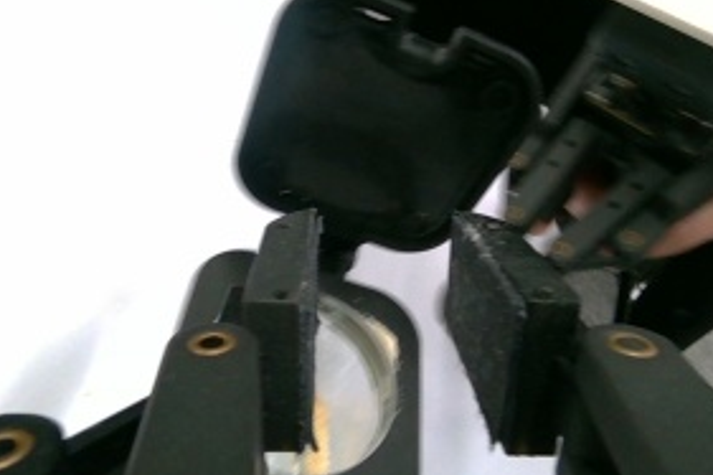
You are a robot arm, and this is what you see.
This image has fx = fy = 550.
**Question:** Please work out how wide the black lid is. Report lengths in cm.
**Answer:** 7.0cm.

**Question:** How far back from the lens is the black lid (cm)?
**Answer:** 14.8cm.

